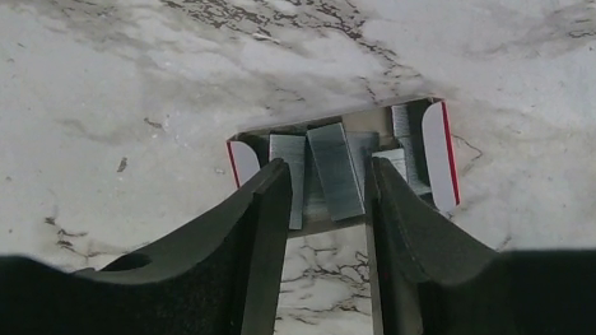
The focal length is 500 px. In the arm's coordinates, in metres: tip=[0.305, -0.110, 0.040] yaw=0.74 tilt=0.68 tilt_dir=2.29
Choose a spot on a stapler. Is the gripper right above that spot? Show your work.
Stapler: at (438, 158)
Going straight down, the gripper lands at: (328, 147)
Error right in the image ≈ 0.038 m
Error up in the image ≈ -0.003 m
Image right, in the arm's axes = (cos(yaw), sin(yaw)) = (cos(0.74), sin(0.74)) = (0.738, 0.674)
Image up, in the arm's axes = (-sin(yaw), cos(yaw)) = (-0.674, 0.738)
Move = error right × image right + error up × image up = 0.038 × (0.738, 0.674) + (-0.003) × (-0.674, 0.738) = (0.030, 0.023) m
Goal = tip + move = (0.305, -0.110) + (0.030, 0.023) = (0.335, -0.087) m
Length of the move = √(0.030² + 0.023²) = 0.038 m
Lined up (within 0.02 m)? 0.038 ≥ 0.02, so no
